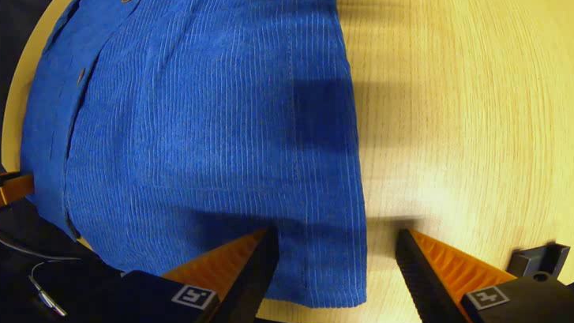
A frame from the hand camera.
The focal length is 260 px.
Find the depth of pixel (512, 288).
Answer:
2.1 inches
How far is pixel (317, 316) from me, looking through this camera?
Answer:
5.8 inches
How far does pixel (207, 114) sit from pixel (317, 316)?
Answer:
6.7 inches
